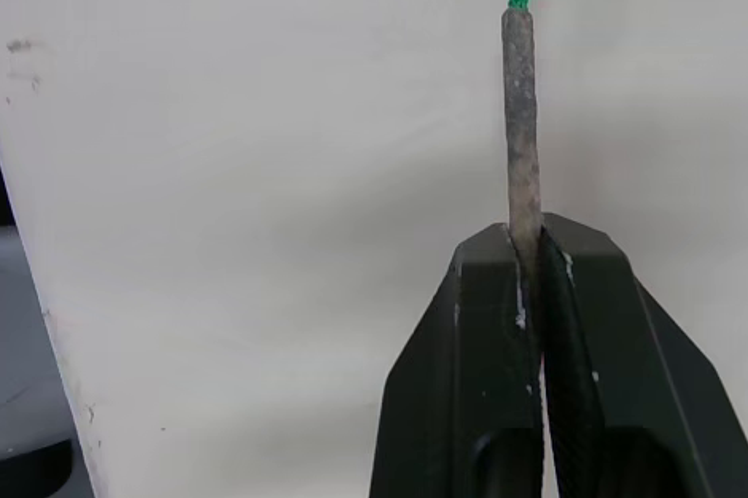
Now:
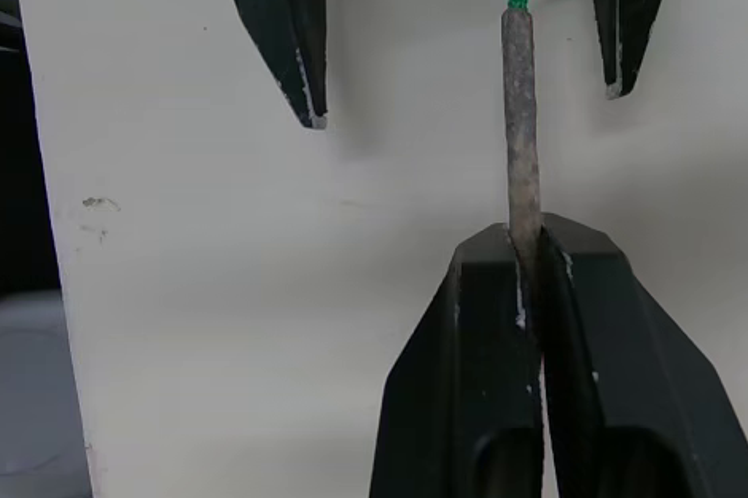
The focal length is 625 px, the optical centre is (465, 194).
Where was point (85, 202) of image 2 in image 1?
[10, 48]
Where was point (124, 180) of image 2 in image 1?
[54, 19]
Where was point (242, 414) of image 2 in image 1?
[217, 260]
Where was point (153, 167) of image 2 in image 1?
[86, 3]
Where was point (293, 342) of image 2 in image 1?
[266, 178]
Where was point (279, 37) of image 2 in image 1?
moved
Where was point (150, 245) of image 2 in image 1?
[93, 89]
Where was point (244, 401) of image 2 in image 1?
[218, 246]
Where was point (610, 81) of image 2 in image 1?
moved
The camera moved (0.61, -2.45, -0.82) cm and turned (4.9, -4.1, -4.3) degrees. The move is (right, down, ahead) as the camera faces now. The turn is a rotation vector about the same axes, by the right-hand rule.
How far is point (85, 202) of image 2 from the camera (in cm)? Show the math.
In image 1: (10, 48)
Lens distortion: too large to triangulate
Depth by eye ≈ 12.8 cm
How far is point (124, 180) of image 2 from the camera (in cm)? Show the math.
In image 1: (54, 19)
Lens distortion: small
Without the rotation = (54, 19) rotated by (-4.9, 4.1, 4.3) degrees = (134, 55)
Shift in y = 55 − 180 = -125 px
Pixels from centre = 55 − 194 = -139 px
Depth = (focal length × move down − pixels from centre × move ahead) ÷ shift = (625 × (-2.45) − (-139) × (-0.82)) ÷ (-125) = (-1531.25 − 113.98) ÷ (-125) = -1645.23 ÷ (-125) = 13.2 cm
